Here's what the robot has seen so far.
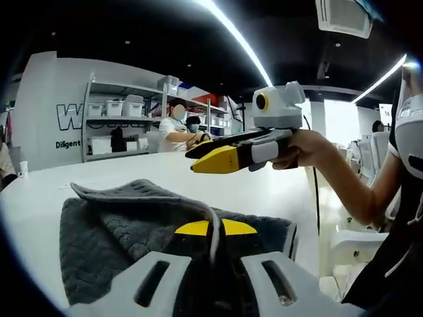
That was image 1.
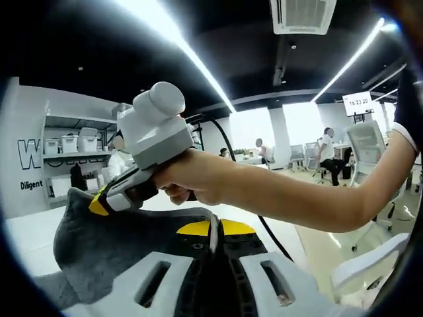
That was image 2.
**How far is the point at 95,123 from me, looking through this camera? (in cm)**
174.3 cm

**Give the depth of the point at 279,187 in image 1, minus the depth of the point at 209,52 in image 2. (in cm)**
-196.1 cm

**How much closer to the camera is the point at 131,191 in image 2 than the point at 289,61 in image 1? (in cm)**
257.4 cm

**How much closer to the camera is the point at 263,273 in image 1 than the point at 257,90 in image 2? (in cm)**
433.5 cm

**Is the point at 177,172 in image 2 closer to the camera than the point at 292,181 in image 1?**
Yes

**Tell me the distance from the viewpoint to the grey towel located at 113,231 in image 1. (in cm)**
12.5 cm

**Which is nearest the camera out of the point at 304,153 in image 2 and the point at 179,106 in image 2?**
The point at 179,106 in image 2

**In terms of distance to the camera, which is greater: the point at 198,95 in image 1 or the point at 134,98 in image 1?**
The point at 198,95 in image 1

